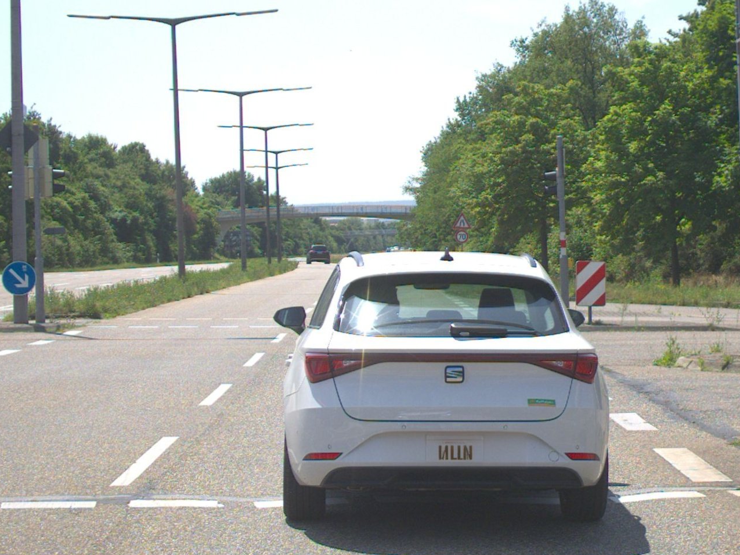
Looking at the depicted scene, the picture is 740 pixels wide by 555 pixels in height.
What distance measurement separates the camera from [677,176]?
5819cm

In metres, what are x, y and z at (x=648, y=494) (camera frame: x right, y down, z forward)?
(1.66, 1.28, 11.82)

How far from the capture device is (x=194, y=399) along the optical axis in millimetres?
19030

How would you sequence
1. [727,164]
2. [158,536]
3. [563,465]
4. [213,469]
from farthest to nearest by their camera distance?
[727,164]
[213,469]
[158,536]
[563,465]

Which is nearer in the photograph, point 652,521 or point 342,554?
point 342,554

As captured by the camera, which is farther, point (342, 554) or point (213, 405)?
point (213, 405)

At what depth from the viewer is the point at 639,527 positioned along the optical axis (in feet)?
34.6

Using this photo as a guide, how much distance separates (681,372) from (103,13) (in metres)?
45.3

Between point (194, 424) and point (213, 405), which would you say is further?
point (213, 405)

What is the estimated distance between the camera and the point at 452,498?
382 inches

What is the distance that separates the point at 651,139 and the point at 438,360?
51903mm

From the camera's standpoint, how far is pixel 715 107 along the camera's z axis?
60170 millimetres

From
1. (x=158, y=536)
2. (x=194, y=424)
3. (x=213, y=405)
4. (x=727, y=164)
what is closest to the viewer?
(x=158, y=536)

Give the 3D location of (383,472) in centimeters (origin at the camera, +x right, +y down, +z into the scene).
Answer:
(6, 93, 955)

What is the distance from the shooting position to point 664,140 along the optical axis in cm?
6082

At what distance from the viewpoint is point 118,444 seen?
14.8 meters

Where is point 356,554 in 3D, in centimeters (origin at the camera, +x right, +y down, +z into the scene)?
(-7, 133, 965)

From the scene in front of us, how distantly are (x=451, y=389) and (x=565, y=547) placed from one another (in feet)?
3.22

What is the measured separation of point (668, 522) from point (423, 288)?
1.96m

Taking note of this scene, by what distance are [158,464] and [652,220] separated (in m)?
47.1

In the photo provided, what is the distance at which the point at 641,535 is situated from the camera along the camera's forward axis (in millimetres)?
10387

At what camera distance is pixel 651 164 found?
5883 centimetres

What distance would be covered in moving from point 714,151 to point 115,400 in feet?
139
